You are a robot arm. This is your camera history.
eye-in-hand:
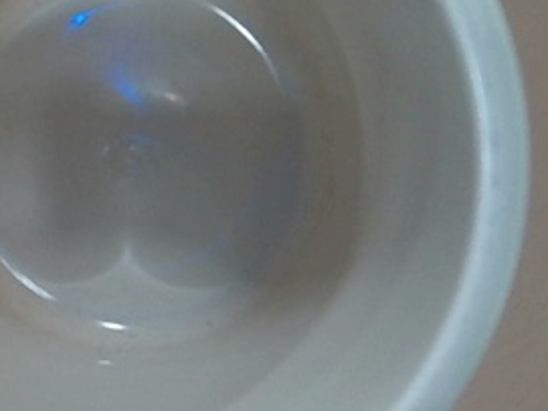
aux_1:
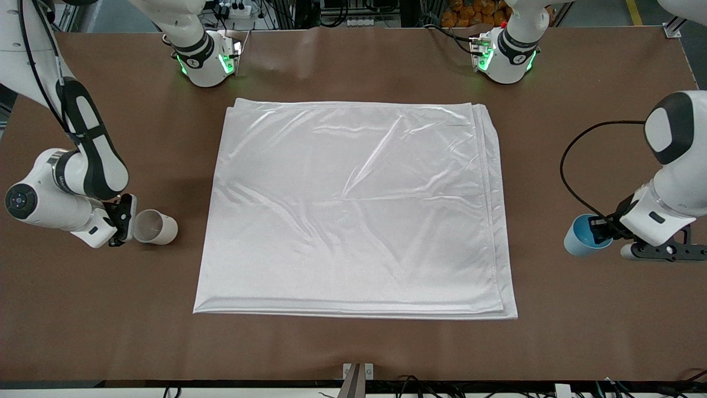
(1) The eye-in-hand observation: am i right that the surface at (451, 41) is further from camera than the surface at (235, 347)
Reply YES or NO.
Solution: NO
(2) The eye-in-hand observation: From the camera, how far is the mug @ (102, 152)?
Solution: ~6.6 in
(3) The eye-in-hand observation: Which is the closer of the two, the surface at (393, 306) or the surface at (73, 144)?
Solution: the surface at (393, 306)
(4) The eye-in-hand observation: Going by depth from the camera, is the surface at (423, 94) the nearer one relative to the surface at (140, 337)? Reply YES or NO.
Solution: YES
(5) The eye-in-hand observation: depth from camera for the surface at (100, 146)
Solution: ~6.6 in
